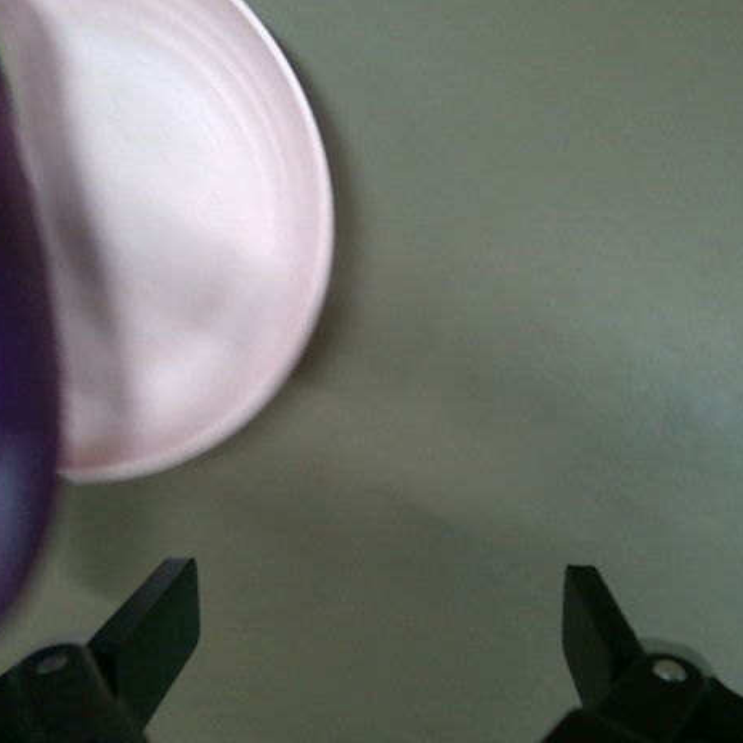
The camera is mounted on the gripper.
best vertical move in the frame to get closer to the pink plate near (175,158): up
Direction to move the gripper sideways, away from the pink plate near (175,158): right.
